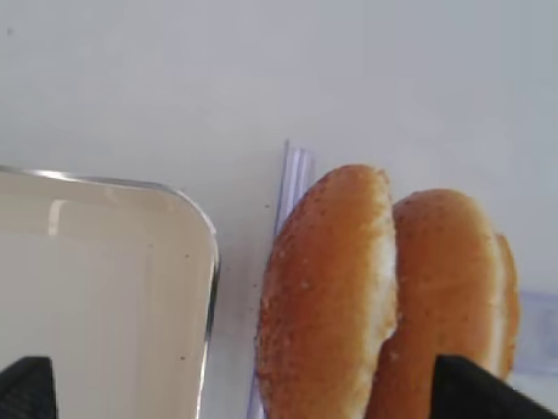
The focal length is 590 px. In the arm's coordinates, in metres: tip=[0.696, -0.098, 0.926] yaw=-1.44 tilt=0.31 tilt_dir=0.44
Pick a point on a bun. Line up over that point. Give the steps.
Bun: pixel (328, 303)
Going straight down, the gripper lands at: (258, 347)
Error right in the picture ≈ 0.019 m
Error up in the picture ≈ 0.016 m
Picture right, in the arm's axes = (cos(yaw), sin(yaw)) = (cos(-1.44), sin(-1.44)) = (0.130, -0.991)
Picture up, in the arm's axes = (-sin(yaw), cos(yaw)) = (0.991, 0.130)
Move = error right * picture right + error up * picture up = 0.019 * (0.130, -0.991) + 0.016 * (0.991, 0.130) = (0.018, -0.017) m
Target = tip + move = (0.696, -0.098) + (0.018, -0.017) = (0.714, -0.115) m
Length of the move = sqrt(0.018^2 + (-0.017)^2) = 0.025 m
Lined up before the move (within 0.02 m)? 0.025 >= 0.02, so no
